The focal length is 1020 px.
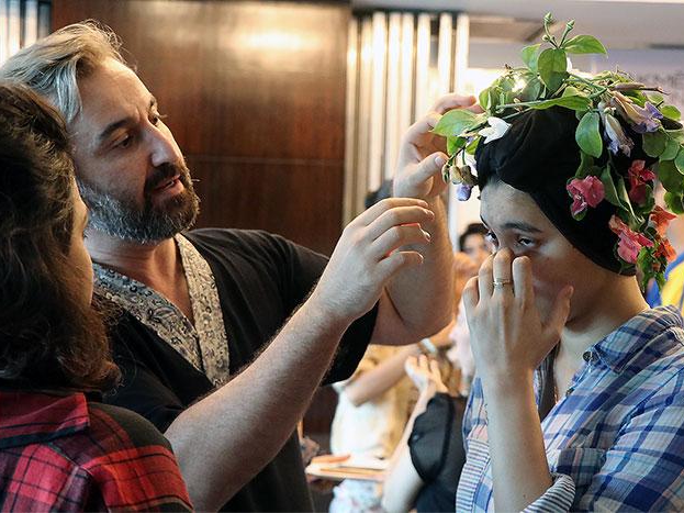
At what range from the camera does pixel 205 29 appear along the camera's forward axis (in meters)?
5.94

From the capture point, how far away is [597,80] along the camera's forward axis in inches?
60.5

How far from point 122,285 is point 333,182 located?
4.29m

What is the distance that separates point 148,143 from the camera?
194 cm

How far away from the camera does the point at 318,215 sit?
6102 mm

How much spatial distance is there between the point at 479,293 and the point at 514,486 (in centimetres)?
28

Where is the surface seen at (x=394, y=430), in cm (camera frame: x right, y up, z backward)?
(21, -69, -404)

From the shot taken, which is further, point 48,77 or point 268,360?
point 48,77

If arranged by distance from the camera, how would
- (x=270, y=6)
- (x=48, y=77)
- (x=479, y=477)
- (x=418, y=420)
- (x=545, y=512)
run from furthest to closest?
1. (x=270, y=6)
2. (x=418, y=420)
3. (x=48, y=77)
4. (x=479, y=477)
5. (x=545, y=512)

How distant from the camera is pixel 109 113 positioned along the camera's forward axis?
191cm

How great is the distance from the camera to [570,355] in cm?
161

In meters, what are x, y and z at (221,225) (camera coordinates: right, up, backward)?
(-0.72, 0.18, -6.07)

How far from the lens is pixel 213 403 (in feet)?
5.35

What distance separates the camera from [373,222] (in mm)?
1535

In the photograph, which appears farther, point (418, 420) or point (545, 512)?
point (418, 420)

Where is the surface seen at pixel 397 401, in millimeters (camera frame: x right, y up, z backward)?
(225, -582, -4089)

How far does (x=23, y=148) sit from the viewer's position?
1.11 m

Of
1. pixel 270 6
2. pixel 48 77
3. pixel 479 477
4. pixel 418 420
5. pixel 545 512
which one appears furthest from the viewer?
pixel 270 6

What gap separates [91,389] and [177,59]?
4.96 metres

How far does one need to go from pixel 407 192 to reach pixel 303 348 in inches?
15.7

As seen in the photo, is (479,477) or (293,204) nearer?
(479,477)

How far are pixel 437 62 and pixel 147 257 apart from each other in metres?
4.86

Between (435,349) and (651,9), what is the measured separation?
3125mm
